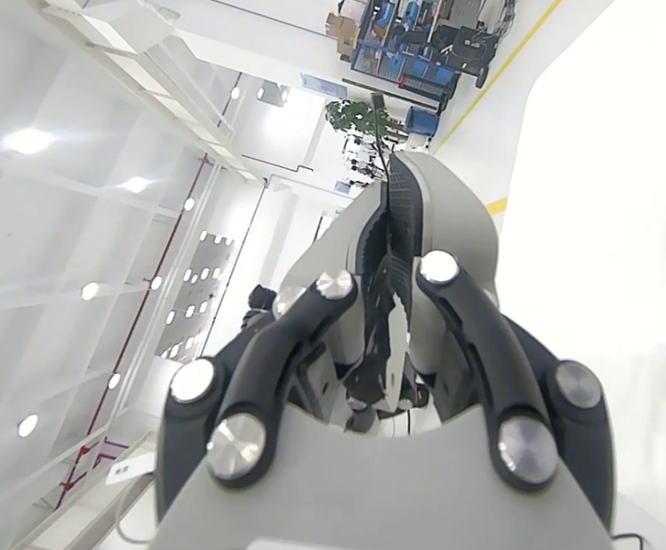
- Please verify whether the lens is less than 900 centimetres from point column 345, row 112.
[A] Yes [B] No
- A
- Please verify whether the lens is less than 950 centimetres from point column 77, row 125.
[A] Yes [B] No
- A
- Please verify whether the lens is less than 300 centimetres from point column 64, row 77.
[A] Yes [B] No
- B
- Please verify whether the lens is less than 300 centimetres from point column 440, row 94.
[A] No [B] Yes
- A
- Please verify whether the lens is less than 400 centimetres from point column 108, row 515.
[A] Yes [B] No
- B
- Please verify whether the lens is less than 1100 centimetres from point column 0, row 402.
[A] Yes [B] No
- A
